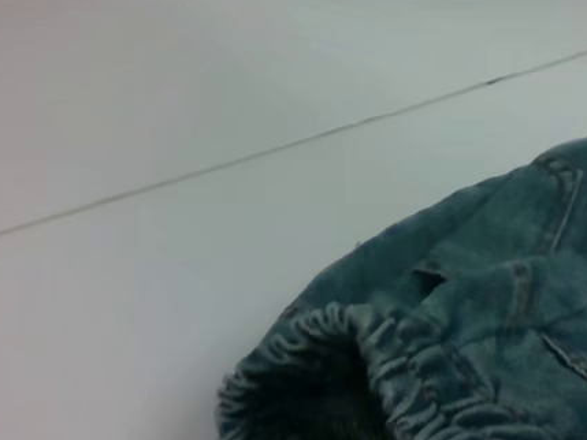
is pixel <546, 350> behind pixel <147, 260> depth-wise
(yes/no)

no

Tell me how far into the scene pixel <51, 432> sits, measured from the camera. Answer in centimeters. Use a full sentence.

Pixel <51, 432> has a depth from the camera of 29.8 centimeters.

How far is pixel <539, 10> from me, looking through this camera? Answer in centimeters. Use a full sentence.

In camera coordinates, pixel <539, 10> has a depth of 72.2 centimeters.

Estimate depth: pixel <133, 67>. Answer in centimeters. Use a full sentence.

Looking through the camera, pixel <133, 67> is about 60.3 centimeters away.

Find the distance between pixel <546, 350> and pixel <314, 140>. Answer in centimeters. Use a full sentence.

Pixel <546, 350> and pixel <314, 140> are 23.1 centimeters apart.

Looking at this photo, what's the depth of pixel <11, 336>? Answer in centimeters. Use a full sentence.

Pixel <11, 336> has a depth from the camera of 34.4 centimeters.

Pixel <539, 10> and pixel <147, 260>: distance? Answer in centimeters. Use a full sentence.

The actual distance between pixel <539, 10> and pixel <147, 260> is close to 47.8 centimeters.

